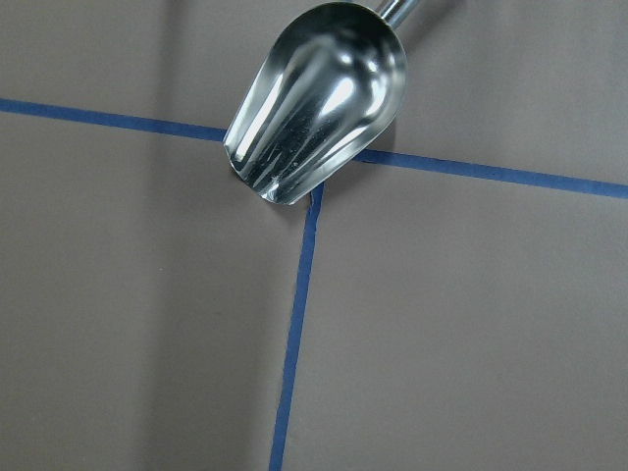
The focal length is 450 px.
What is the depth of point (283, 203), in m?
0.344
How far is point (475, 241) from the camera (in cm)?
34.6
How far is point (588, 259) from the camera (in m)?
0.343
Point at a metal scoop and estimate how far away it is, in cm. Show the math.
Position in the image: (314, 109)
Edges: (265, 59), (388, 125)
Span in the image = √((388 - 265)² + (125 - 59)²) = 140 px
True span ≈ 9.8 cm
Depth = focal length × true span / span in the image = 450 × 9.8 / 140 = 31.5 cm
